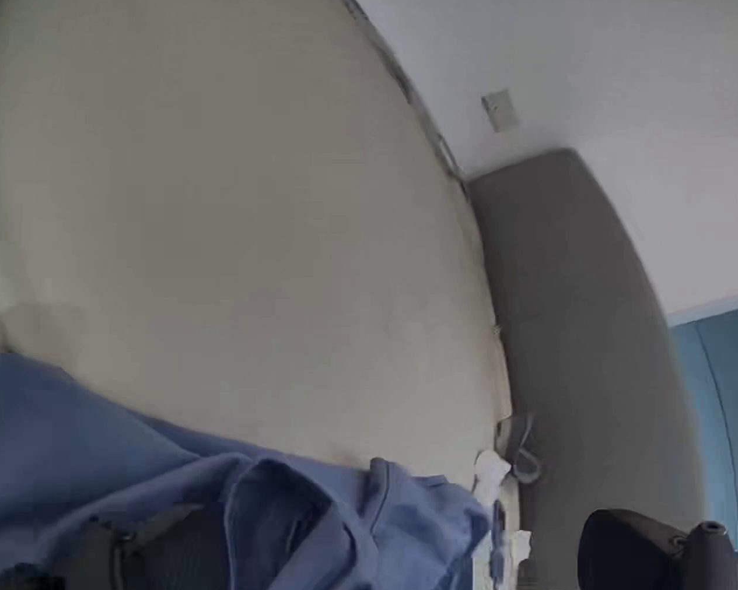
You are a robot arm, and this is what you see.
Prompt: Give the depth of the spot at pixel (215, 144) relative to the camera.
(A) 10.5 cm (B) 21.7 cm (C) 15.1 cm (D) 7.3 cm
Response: B

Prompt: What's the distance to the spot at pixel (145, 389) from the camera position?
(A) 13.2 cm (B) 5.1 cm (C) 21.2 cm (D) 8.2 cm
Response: A

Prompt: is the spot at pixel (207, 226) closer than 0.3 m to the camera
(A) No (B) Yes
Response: B

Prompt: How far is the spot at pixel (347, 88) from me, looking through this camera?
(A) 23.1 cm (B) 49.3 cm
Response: B

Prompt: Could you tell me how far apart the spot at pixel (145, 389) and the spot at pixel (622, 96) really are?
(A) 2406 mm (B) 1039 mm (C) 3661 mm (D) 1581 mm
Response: D

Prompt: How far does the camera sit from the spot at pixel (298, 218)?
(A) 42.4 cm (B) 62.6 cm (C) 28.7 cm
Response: C

